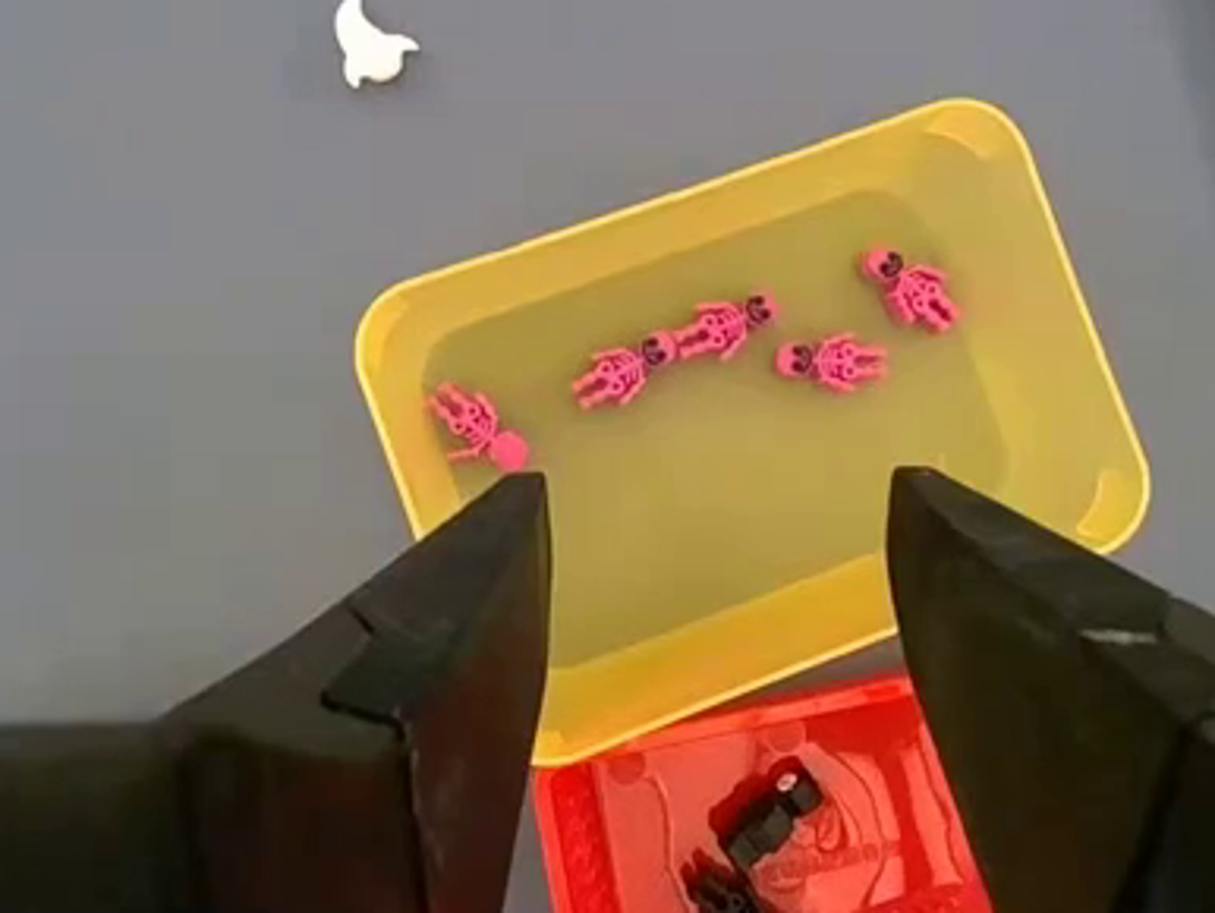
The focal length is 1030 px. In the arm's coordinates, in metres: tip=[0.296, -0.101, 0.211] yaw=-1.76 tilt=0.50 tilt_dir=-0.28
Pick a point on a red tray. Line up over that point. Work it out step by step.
Red tray: pixel (656, 791)
Going straight down, the gripper lands at: (618, 516)
Offset right in the image: about 0.012 m
Offset up in the image: about -0.084 m
Image right, in the arm's axes = (cos(yaw), sin(yaw)) = (cos(-1.76), sin(-1.76)) = (-0.188, -0.982)
Image up, in the arm's axes = (-sin(yaw), cos(yaw)) = (0.982, -0.188)
Move = offset right * image right + offset up * image up = 0.012 * (-0.188, -0.982) + (-0.084) * (0.982, -0.188) = (-0.085, 0.004) m
Goal = tip + move = (0.296, -0.101) + (-0.085, 0.004) = (0.211, -0.097) m
Distance to move = sqrt((-0.085)^2 + 0.004^2) = 0.085 m
Already lined up (within 0.02 m)? 0.085 >= 0.02, so no
